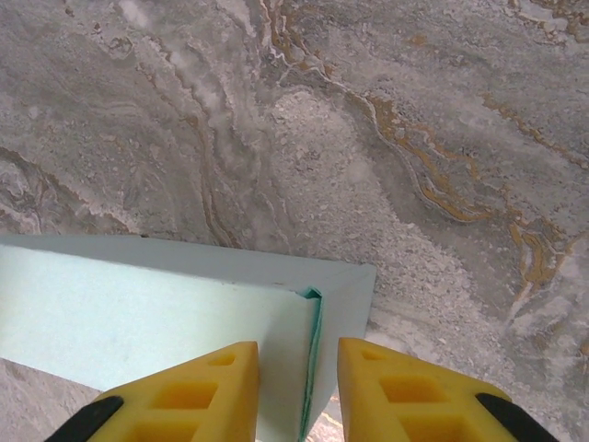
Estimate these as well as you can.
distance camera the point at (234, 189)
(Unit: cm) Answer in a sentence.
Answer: The photo places the point at (234, 189) at a depth of 21.8 cm.
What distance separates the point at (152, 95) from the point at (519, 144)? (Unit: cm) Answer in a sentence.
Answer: Measured in 3D, the distance from the point at (152, 95) to the point at (519, 144) is 22.2 cm.
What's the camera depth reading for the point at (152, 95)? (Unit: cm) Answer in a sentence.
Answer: The estimated depth of the point at (152, 95) from the camera is 24.3 cm.
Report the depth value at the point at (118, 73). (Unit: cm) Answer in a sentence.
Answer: The photo places the point at (118, 73) at a depth of 25.4 cm.
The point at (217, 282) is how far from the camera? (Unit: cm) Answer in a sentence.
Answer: The camera sees the point at (217, 282) at a depth of 10.6 cm.
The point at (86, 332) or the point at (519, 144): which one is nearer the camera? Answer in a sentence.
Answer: Of the point at (86, 332) and the point at (519, 144), the camera is closer to the point at (86, 332).
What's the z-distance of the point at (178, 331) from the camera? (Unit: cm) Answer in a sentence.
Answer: From where the picture was taken, the point at (178, 331) is about 10.8 cm away.
